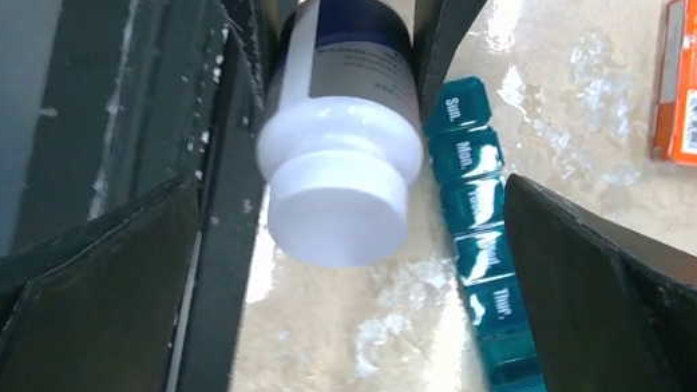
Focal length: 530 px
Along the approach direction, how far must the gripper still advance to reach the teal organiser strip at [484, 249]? About 5.2 centimeters
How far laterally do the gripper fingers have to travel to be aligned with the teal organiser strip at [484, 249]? 7.4 centimeters to the right
